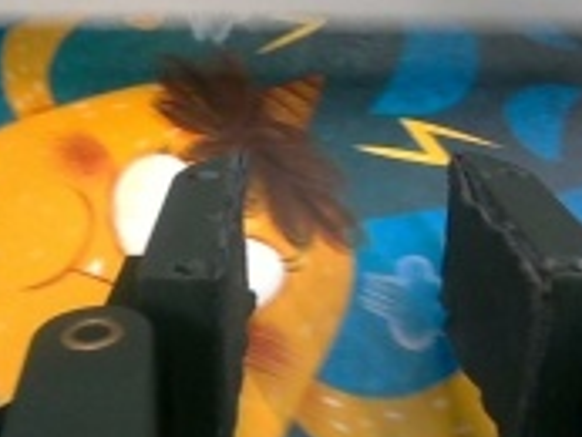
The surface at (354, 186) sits 121 mm from the camera.
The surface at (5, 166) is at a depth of 129 mm.
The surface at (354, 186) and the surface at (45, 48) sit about 69 mm from each other.
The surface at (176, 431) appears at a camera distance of 74 mm.
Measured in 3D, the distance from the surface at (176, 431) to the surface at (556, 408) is 37 mm.
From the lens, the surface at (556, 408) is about 72 mm away.
